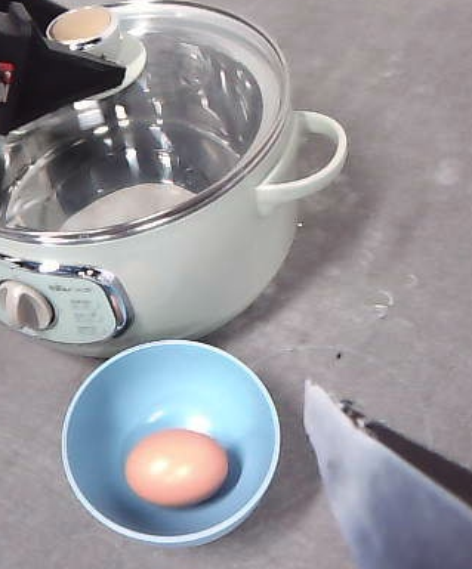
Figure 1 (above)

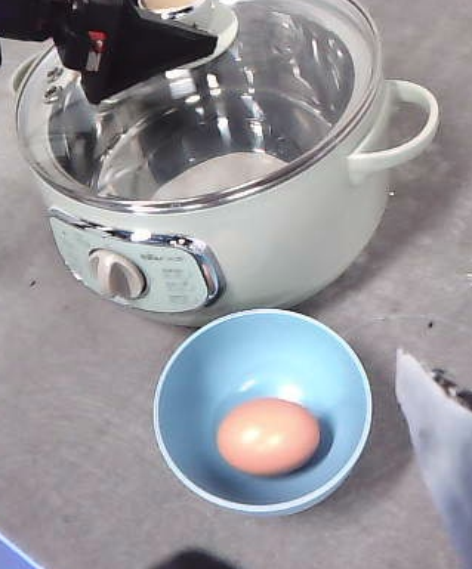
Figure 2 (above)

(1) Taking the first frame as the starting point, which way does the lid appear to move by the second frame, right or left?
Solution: Right
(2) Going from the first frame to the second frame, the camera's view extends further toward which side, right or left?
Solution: Left
